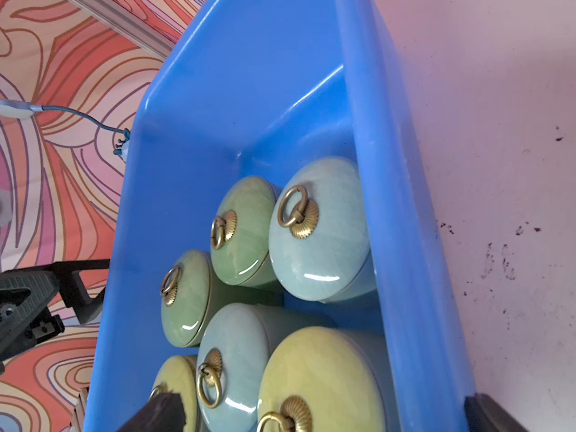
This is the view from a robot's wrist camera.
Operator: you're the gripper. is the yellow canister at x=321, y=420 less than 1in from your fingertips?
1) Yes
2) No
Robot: 2
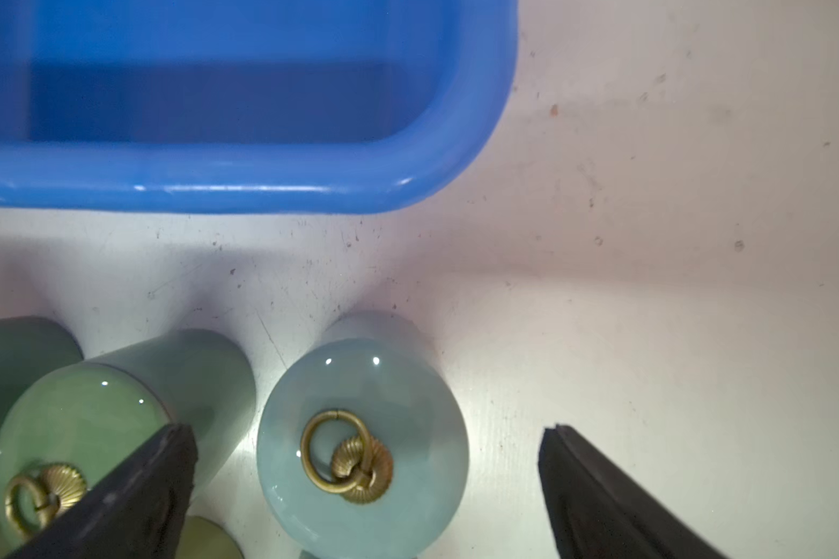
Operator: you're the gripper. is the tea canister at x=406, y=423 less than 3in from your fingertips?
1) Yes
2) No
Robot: 1
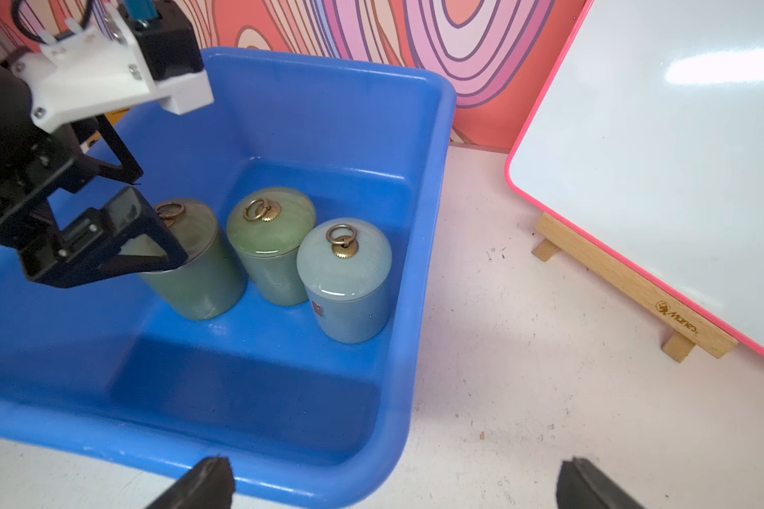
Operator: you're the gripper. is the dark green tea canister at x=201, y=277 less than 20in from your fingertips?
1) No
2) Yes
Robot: 2
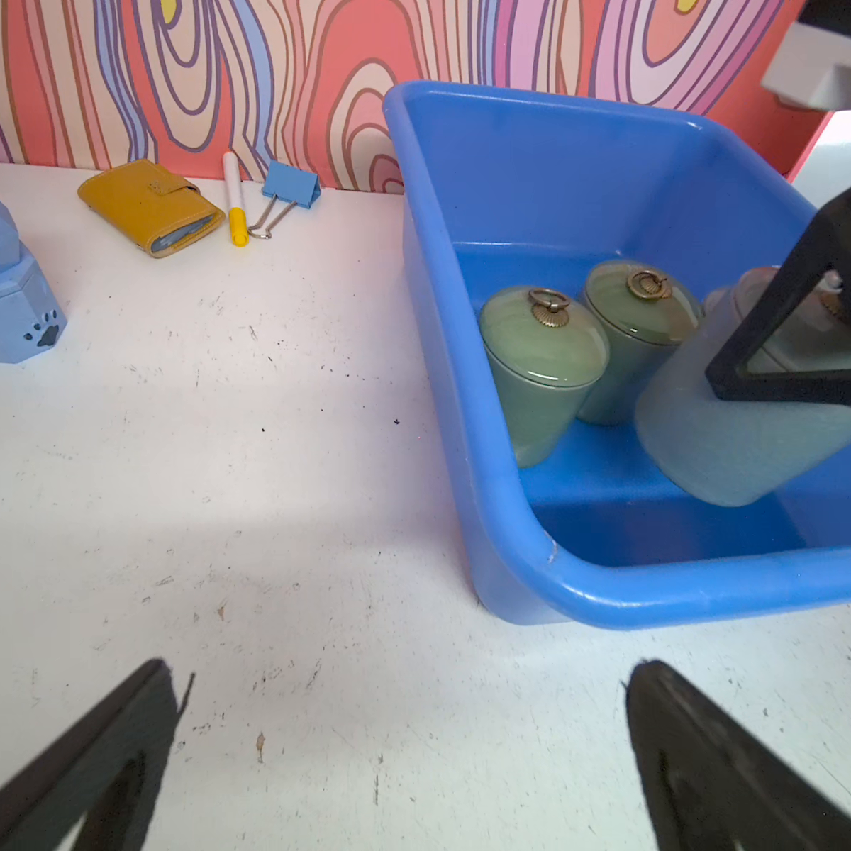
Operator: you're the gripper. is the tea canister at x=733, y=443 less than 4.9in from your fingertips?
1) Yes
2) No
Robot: 2
